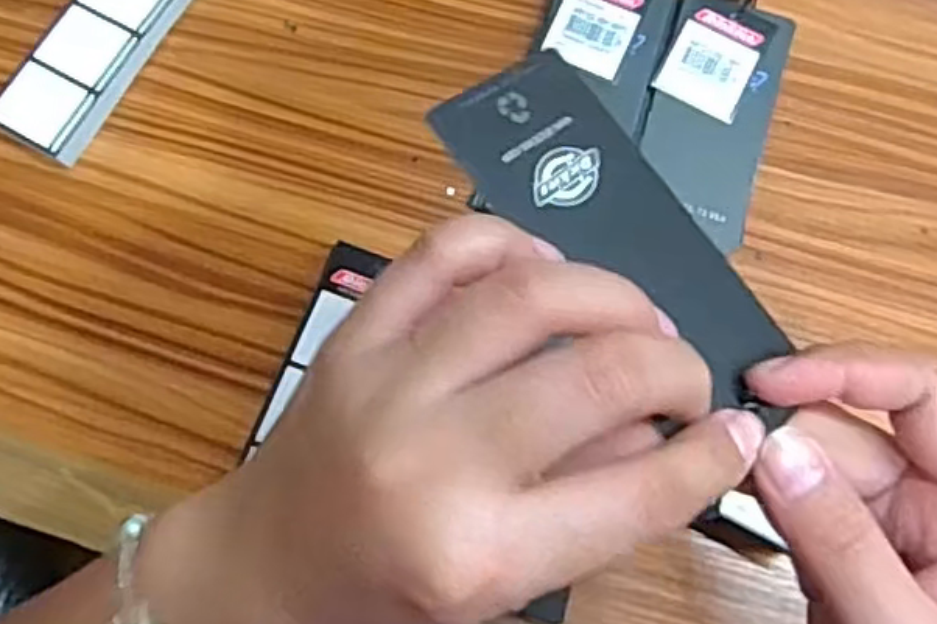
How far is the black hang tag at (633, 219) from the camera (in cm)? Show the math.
Edge pixels: (492, 78), (772, 430)
Physical size ≈ 10.9 cm
Size in the image = √((772 - 492)² + (430 - 78)²) = 450 px
Focal length ≈ 950 px
Depth = focal length · physical size / size in the image = 950 · 10.9 / 450 = 23.0 cm
